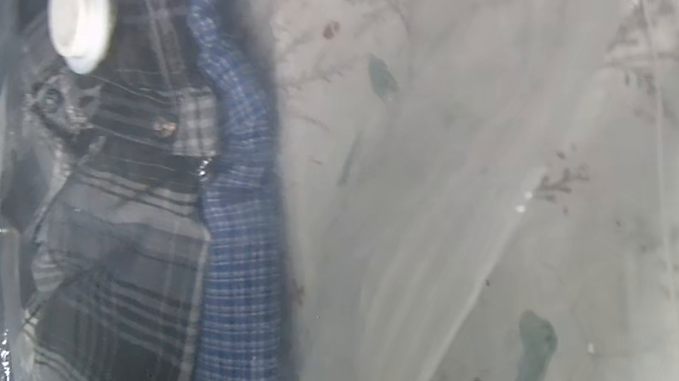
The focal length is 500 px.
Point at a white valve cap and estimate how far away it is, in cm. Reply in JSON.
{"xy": [81, 10], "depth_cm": 23.6}
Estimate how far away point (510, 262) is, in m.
0.174
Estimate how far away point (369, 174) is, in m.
0.213
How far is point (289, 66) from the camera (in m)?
0.246
